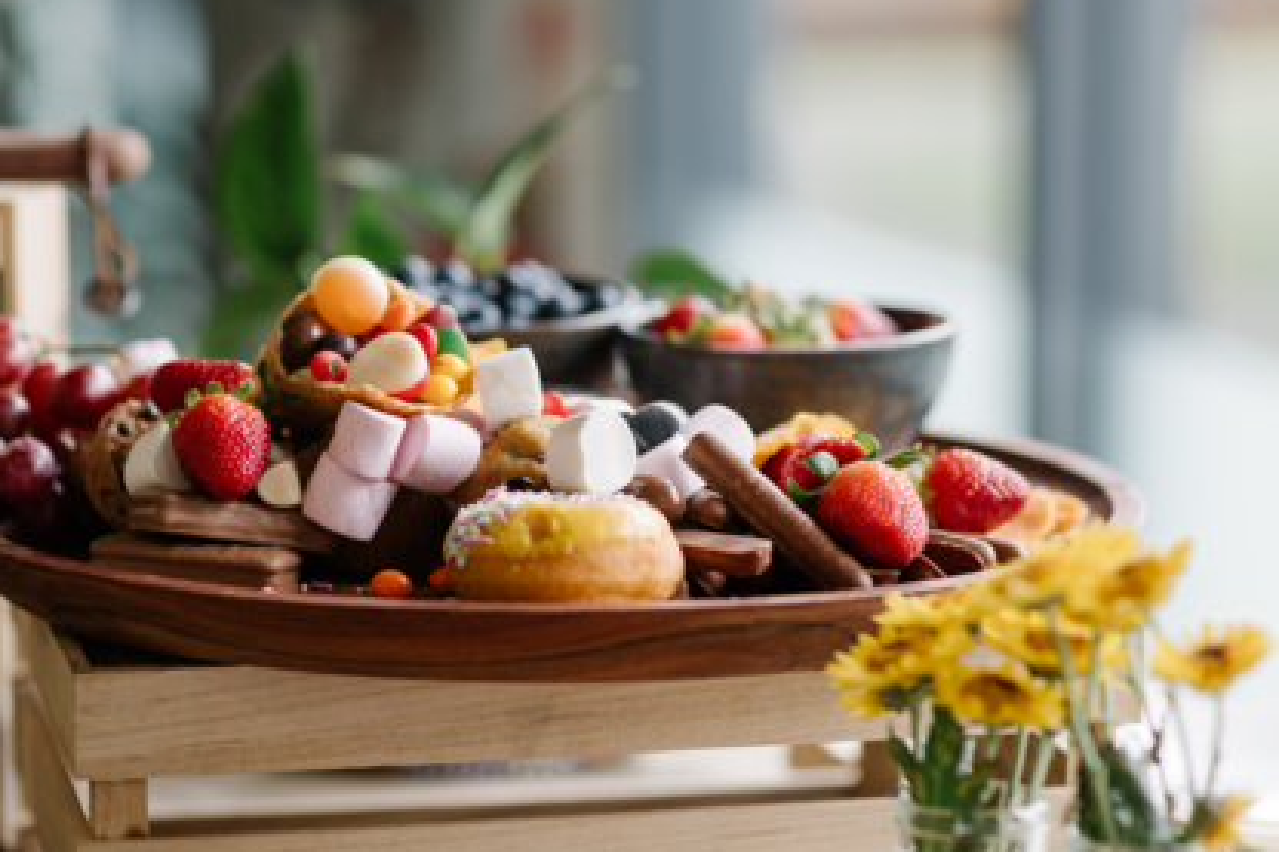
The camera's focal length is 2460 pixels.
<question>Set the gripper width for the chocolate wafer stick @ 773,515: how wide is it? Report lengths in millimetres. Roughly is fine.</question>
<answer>15 mm</answer>
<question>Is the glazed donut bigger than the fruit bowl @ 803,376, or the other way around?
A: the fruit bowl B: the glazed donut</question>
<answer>A</answer>
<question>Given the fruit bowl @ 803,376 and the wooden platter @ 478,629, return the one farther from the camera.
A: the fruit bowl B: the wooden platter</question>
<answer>A</answer>
